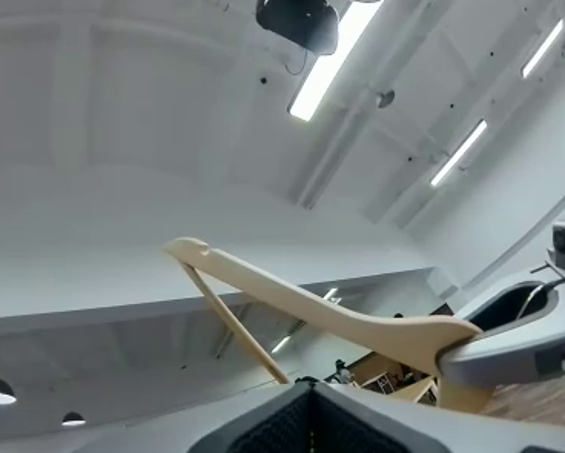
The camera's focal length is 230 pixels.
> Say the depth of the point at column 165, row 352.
4.84 meters
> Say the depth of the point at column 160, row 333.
4.29 meters
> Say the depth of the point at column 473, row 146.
3.28 meters
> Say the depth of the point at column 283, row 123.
2.69 meters
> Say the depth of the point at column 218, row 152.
2.68 meters
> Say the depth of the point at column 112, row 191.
2.08 meters
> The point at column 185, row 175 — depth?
2.70 meters
